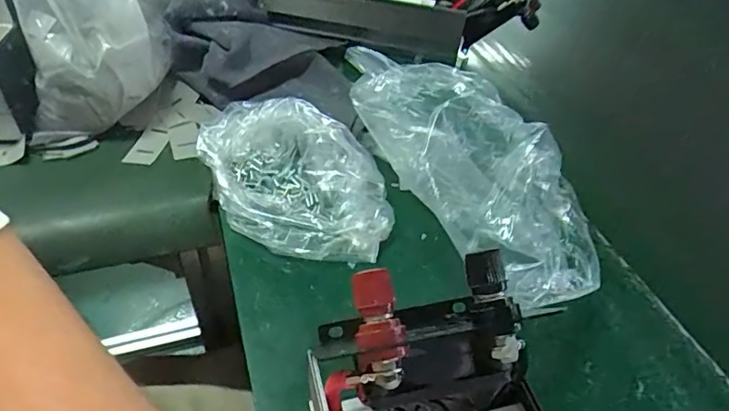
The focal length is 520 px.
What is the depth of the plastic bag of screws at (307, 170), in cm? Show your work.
Opposite edges: (213, 182), (385, 182)
Physical span ≈ 13.4 cm
Apparent span = 385 − 213 = 172 px
Depth = focal length × physical span / apparent span = 520 × 13.4 / 172 = 40.5 cm
